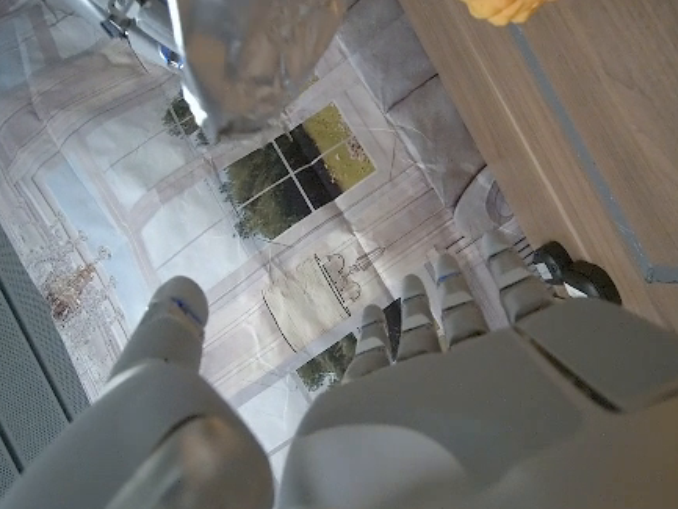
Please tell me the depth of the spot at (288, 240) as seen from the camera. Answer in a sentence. The estimated depth of the spot at (288, 240) from the camera is 58.8 cm.
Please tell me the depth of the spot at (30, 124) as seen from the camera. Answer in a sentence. The estimated depth of the spot at (30, 124) from the camera is 71.8 cm.
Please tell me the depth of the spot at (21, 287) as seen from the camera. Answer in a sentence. The estimated depth of the spot at (21, 287) from the camera is 142.4 cm.
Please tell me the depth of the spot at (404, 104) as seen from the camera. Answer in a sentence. The estimated depth of the spot at (404, 104) from the camera is 59.7 cm.
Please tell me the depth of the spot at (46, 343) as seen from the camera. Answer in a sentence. The estimated depth of the spot at (46, 343) from the camera is 137.9 cm.
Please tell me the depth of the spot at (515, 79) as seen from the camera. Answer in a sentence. The estimated depth of the spot at (515, 79) from the camera is 36.9 cm.
